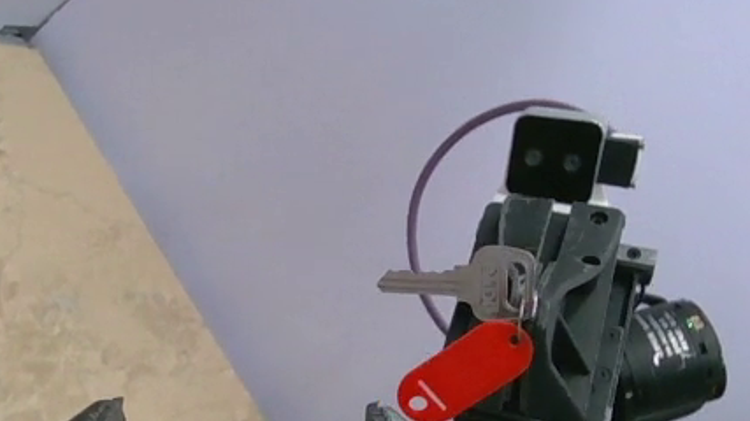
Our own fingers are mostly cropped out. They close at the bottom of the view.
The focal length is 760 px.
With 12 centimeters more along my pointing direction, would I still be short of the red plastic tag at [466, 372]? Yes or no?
No

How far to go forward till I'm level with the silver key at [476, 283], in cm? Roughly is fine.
Ignoring sideways offset, the silver key at [476, 283] is ahead of the fingertips along the tool axis by 8 centimeters.

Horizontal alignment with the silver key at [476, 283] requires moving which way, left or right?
Horizontally, the silver key at [476, 283] is offset from the gripper to the right.

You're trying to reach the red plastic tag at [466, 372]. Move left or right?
To grasp the red plastic tag at [466, 372], the jaws have to slide right.

